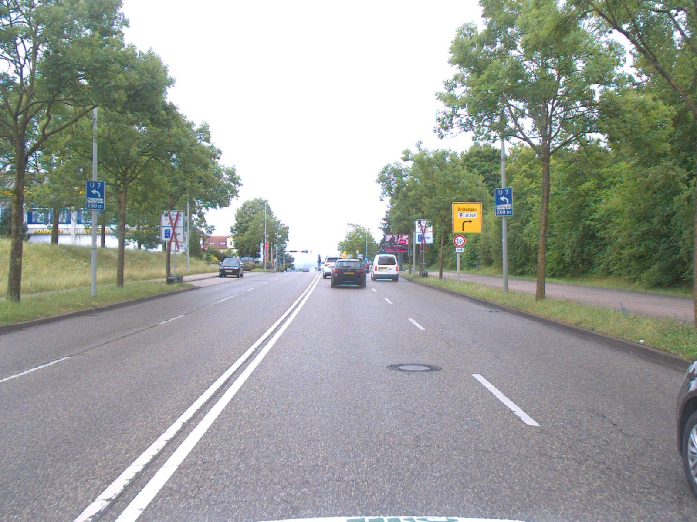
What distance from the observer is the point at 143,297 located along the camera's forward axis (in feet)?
93.5

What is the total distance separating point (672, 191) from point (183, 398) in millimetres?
25373

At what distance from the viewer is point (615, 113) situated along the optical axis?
18.7 m

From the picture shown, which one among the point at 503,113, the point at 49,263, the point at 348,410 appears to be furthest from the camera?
the point at 49,263

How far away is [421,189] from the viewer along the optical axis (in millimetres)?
40612

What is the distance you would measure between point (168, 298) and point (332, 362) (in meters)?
20.0

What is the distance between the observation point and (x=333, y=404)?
291 inches

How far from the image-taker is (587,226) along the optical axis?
38847mm

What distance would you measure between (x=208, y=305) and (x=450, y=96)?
10528 mm

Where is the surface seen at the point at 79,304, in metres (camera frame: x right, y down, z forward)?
(-8.45, 1.31, 22.37)

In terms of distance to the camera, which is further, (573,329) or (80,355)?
(573,329)

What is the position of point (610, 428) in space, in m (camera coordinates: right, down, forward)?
(2.42, 1.48, 6.45)

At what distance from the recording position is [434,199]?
39.5m

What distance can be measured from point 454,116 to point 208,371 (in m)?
14.5

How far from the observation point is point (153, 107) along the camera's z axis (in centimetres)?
2025

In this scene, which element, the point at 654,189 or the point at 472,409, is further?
the point at 654,189

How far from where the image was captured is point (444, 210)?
39.2 m

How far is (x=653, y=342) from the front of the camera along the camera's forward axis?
39.0ft

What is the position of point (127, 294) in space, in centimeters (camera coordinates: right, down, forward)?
(-860, 125, 2761)

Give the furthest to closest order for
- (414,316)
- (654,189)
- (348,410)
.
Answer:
(654,189) > (414,316) > (348,410)

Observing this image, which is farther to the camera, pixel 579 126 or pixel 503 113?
pixel 579 126

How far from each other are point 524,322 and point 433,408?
34.2ft

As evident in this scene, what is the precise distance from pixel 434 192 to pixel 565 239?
8.05 metres
